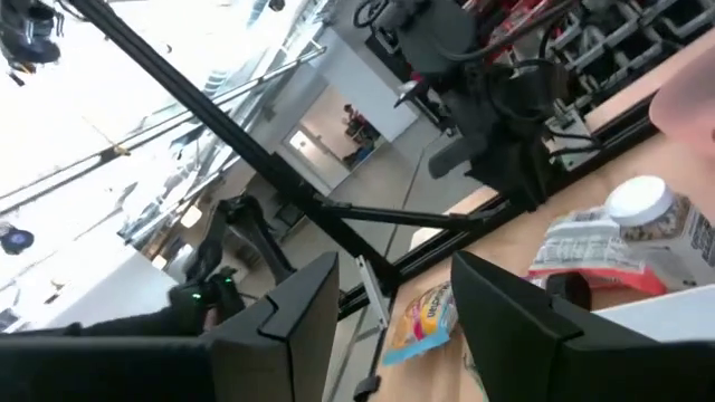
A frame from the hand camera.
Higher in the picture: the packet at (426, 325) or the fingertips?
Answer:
the fingertips
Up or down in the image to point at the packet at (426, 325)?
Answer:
down
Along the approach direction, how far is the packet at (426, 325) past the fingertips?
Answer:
301 mm
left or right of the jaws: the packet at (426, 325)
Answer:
right
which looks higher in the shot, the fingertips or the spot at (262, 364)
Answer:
the fingertips
